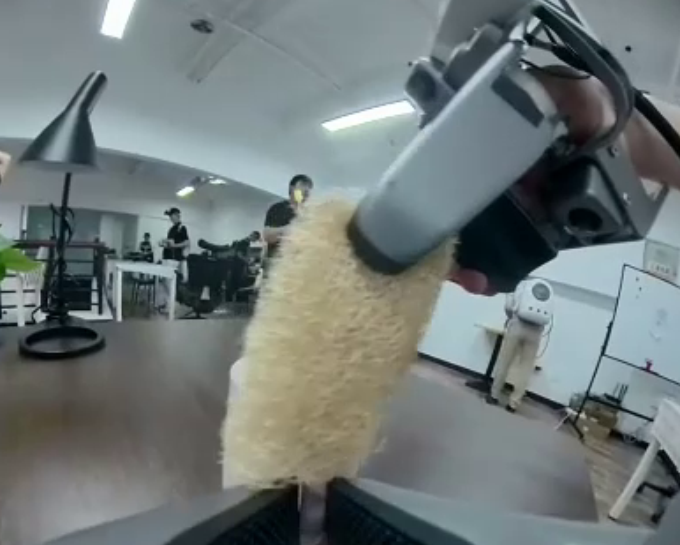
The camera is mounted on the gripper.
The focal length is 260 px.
Point to the tan loofah scrubber, then give the depth in cm. -> (314,343), 9.1 cm
The spot at pixel (510,170) is how far from the camera (cm)? Number only. -> 9.5
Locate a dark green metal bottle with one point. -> Can't see any dark green metal bottle.
